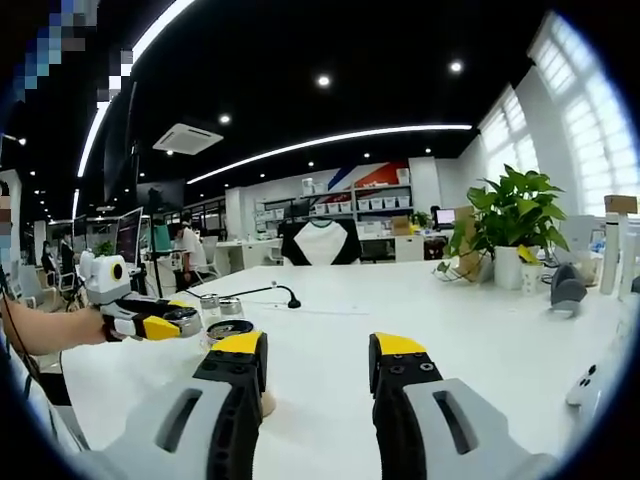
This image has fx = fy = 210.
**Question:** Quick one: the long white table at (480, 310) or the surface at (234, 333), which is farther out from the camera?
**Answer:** the long white table at (480, 310)

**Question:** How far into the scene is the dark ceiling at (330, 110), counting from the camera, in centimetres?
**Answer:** 295.5 centimeters

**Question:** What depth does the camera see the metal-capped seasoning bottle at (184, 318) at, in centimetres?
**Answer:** 21.5 centimeters

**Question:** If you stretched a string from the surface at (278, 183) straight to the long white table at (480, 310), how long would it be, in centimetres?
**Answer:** 549.6 centimeters

